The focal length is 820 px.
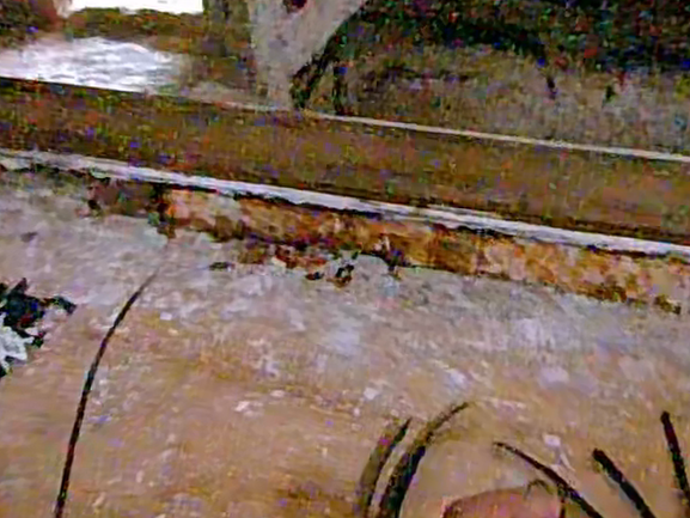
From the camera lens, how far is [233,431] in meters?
0.53

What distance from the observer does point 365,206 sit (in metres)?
0.63

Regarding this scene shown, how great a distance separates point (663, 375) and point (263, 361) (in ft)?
0.90

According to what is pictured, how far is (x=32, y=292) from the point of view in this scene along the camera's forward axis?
2.014ft

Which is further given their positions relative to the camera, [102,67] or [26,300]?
[102,67]

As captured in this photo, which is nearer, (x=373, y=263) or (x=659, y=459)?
(x=659, y=459)

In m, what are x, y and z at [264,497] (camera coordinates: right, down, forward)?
(-0.048, 0.143, 0.490)

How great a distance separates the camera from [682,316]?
0.60 m

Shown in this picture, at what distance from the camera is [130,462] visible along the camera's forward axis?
50.5cm

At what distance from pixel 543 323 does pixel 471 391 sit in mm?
91

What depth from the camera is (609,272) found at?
0.60 metres

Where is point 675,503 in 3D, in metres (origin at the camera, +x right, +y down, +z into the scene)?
(0.192, 0.142, 0.484)

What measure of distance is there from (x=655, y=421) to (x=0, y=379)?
434 millimetres

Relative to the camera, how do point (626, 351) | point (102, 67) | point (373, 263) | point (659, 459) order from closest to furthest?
point (659, 459)
point (626, 351)
point (373, 263)
point (102, 67)

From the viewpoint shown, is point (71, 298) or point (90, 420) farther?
point (71, 298)

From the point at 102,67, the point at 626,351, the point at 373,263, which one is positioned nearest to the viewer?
the point at 626,351

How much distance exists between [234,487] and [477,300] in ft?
0.77

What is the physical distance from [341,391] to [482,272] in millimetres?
151

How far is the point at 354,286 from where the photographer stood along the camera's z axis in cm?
63.7

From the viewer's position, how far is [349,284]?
63.9 centimetres

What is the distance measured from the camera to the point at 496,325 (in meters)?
0.61

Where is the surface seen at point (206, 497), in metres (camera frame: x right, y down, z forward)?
(-0.084, 0.143, 0.488)

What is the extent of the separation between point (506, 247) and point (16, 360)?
36.2 centimetres
